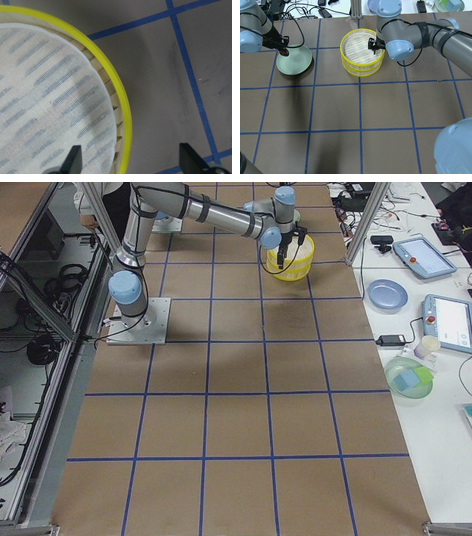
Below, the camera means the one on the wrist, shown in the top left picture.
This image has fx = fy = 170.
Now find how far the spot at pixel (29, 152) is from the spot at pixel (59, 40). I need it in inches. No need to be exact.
5 in
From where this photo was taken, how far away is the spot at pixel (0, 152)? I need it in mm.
169 mm
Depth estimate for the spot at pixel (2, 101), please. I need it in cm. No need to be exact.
17 cm
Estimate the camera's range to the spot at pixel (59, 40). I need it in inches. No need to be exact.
7 in
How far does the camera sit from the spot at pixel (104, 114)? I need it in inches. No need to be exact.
7 in
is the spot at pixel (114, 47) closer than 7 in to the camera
no
